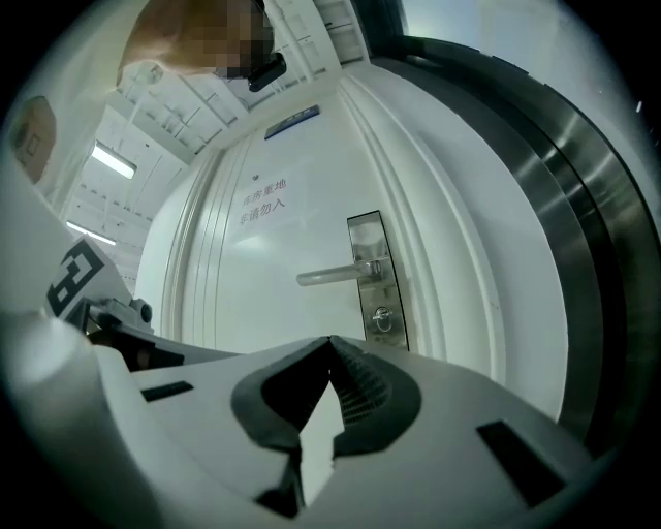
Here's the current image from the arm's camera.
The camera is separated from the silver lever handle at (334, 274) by 9.3in.
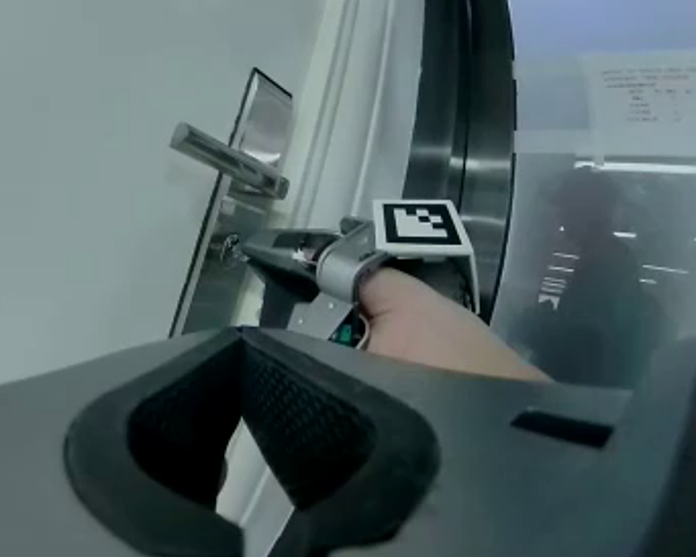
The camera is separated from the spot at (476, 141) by 25.2in.
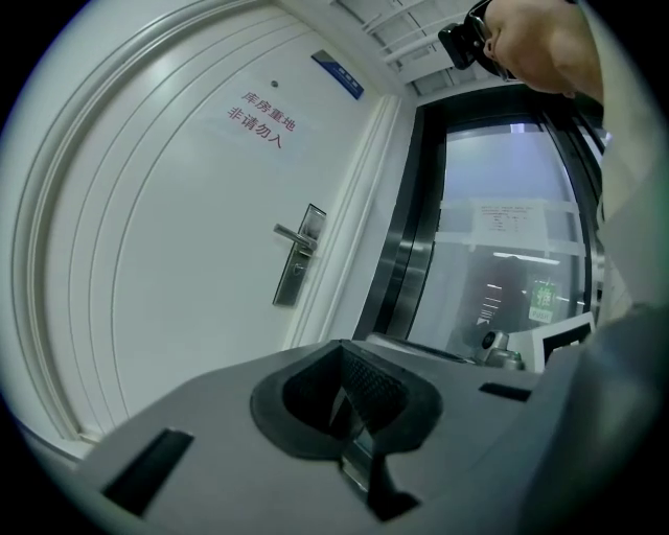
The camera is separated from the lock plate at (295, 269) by 18.3in.
